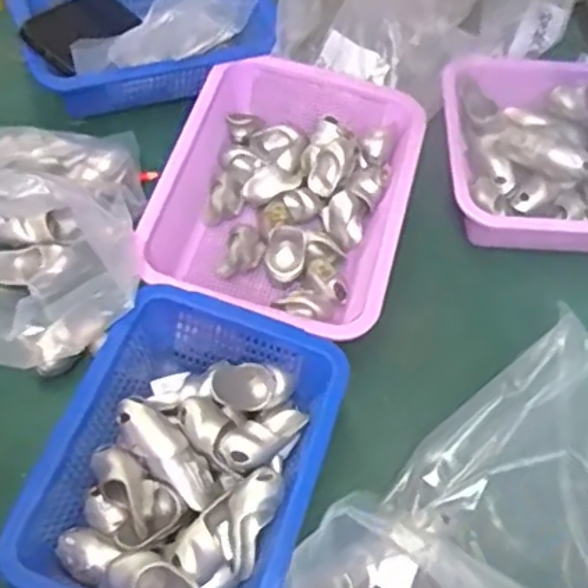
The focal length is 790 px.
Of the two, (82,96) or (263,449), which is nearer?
(263,449)

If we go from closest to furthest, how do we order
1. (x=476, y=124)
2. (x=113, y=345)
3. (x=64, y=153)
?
(x=113, y=345), (x=64, y=153), (x=476, y=124)

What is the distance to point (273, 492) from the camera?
0.583 metres

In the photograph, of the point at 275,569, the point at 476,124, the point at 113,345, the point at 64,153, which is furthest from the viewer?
the point at 476,124

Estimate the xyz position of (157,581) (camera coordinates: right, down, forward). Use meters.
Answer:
(-0.096, 0.203, 0.547)

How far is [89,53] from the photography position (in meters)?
0.740

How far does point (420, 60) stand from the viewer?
0.874 m

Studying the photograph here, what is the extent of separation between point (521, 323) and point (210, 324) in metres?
0.320

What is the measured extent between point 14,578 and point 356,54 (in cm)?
59.0

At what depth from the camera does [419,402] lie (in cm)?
76.5

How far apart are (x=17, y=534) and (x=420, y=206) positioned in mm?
512

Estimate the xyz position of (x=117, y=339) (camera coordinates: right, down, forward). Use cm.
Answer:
(-14.2, 3.7, 63.0)

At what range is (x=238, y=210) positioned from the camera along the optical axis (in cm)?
79.6

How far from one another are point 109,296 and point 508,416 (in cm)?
33.4

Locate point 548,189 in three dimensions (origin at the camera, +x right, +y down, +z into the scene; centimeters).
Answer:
(26.2, -10.7, 82.7)

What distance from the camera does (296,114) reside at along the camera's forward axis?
2.763 feet

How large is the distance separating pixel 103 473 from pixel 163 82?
446 millimetres

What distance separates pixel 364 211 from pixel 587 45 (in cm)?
39.3

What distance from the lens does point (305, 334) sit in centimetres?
65.6

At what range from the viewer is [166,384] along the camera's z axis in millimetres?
697

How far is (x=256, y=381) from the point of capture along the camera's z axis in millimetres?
676

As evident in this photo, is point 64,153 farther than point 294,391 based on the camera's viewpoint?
Yes

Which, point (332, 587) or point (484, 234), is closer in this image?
point (332, 587)
